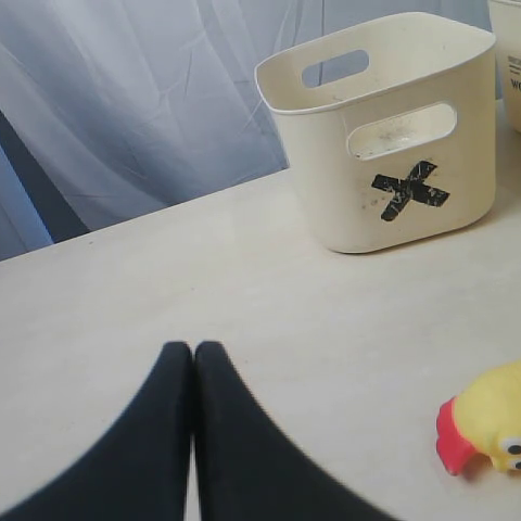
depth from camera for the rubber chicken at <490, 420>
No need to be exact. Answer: Roughly 27 cm.
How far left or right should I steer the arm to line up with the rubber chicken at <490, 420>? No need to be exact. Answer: Roughly 15 cm to the right.
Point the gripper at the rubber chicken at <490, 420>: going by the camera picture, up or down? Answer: Down, in the image.
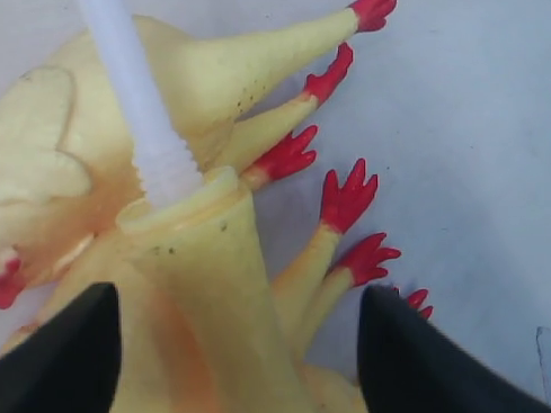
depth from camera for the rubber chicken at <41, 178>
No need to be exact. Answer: Roughly 17 cm.
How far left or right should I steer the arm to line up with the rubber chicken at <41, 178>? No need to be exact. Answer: Roughly 6 cm to the left.
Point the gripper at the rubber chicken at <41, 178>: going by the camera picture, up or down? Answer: Up, in the image.
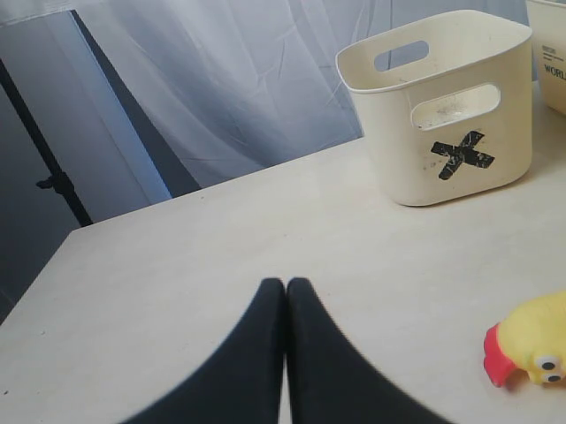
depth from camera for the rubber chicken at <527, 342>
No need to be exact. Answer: Roughly 27 cm.
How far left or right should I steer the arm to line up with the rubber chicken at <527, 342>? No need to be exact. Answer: Roughly 15 cm to the right.
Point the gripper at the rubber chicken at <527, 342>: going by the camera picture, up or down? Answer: Down, in the image.
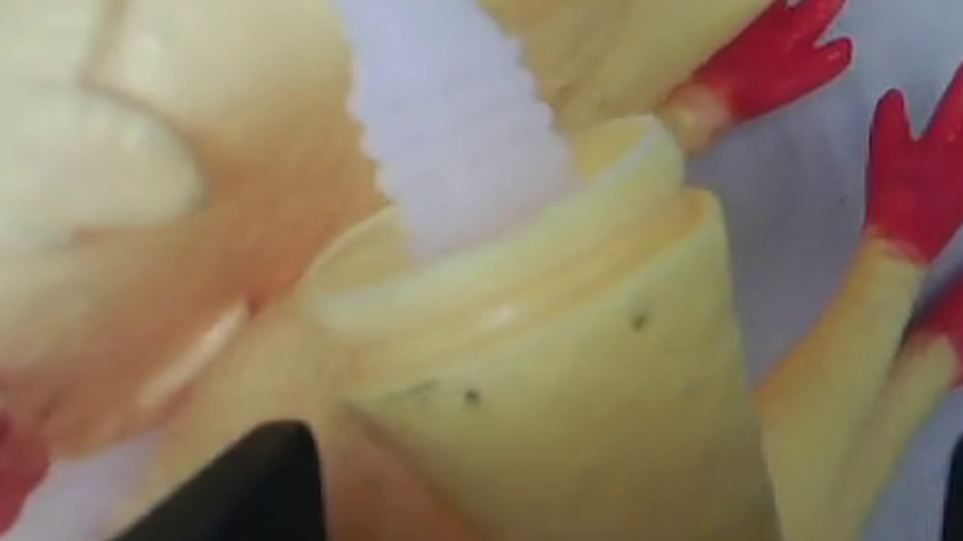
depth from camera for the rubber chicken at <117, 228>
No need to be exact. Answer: Roughly 12 cm.
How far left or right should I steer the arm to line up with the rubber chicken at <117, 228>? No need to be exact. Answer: Roughly 5 cm to the left.
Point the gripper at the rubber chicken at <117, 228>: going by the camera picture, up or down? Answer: Up, in the image.
